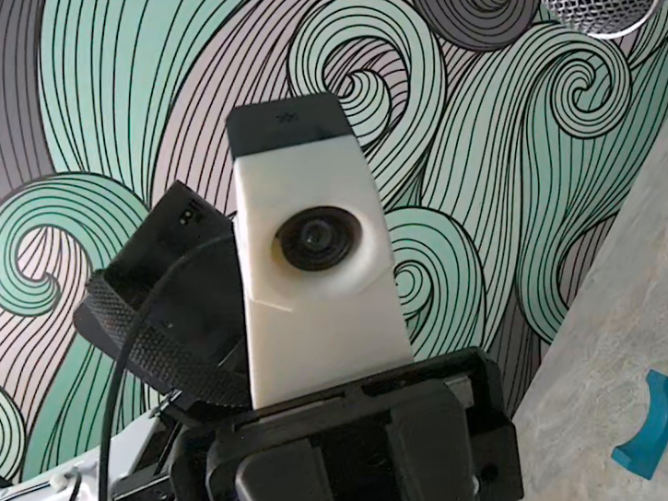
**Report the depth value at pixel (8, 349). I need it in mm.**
Maybe 684mm.

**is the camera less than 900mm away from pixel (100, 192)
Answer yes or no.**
yes

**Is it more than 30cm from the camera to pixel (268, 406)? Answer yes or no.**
no

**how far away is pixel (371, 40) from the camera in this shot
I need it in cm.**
I'd say 64.8cm.

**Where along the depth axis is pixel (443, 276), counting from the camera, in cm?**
Looks like 69.4cm.

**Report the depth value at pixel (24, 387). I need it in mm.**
693mm from the camera.

